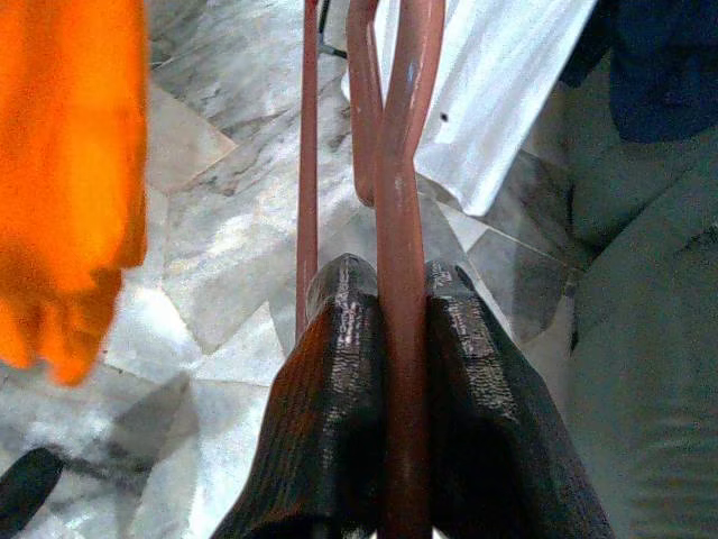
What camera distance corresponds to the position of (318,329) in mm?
69

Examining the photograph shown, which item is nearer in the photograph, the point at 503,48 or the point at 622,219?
the point at 503,48

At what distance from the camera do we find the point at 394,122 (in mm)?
82

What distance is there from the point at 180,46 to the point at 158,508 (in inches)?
41.76

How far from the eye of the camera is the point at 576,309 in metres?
0.966

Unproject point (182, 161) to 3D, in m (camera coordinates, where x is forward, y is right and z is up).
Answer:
(1.002, -0.392, 0.227)

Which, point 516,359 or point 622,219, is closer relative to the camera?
point 516,359

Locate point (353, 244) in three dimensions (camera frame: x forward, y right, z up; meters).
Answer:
(0.981, -0.012, 0.042)

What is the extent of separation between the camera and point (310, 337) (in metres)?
0.069

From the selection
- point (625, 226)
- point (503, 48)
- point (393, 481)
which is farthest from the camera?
point (625, 226)

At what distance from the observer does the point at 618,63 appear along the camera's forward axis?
0.640m

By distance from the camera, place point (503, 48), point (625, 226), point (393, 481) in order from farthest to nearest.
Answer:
point (625, 226), point (503, 48), point (393, 481)

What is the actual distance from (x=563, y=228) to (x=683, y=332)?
1.795 feet

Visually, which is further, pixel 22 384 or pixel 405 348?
pixel 22 384

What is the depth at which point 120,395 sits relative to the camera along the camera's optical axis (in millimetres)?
754

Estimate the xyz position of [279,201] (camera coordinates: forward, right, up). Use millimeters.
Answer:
(1000, -176, 137)

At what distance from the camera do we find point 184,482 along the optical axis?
0.714m

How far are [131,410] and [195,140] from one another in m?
0.597

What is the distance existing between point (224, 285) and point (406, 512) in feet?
2.845

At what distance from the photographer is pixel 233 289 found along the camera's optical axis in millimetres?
888

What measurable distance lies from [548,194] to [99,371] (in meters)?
1.056

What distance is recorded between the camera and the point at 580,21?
2.017ft

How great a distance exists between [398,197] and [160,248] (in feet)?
2.990
